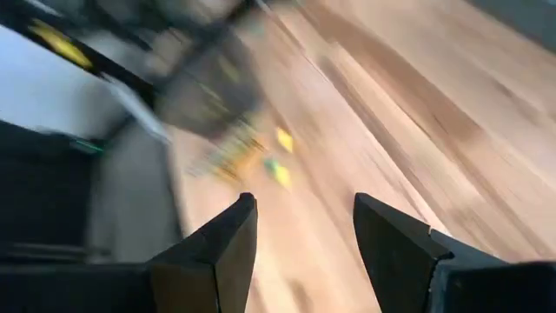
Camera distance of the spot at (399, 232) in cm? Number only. 7.3
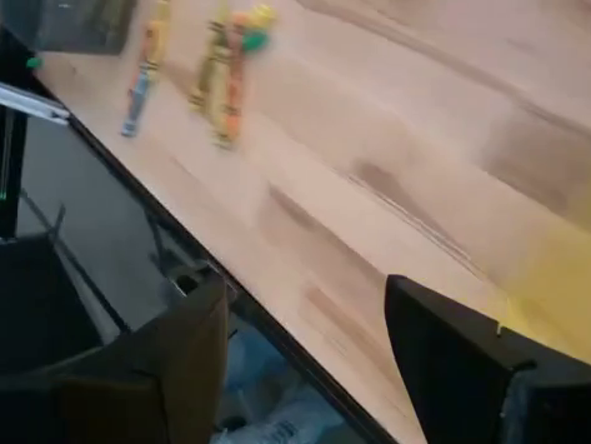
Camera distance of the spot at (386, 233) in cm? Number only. 26.8
